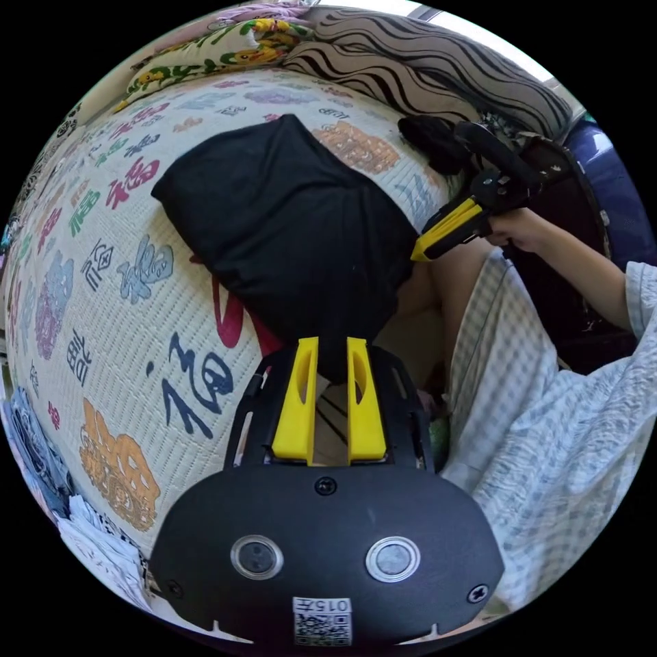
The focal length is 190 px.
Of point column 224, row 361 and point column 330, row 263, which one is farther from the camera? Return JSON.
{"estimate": "point column 330, row 263"}

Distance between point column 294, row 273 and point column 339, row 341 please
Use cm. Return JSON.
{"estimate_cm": 9.8}

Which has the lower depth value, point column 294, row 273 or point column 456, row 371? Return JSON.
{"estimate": "point column 294, row 273"}

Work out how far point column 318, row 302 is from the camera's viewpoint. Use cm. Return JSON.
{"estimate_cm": 22.5}

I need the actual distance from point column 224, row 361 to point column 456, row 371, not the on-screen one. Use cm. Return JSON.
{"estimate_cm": 33.6}

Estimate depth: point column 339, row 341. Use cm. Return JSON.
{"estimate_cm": 23.9}

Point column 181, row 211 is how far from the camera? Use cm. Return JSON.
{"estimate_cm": 16.3}

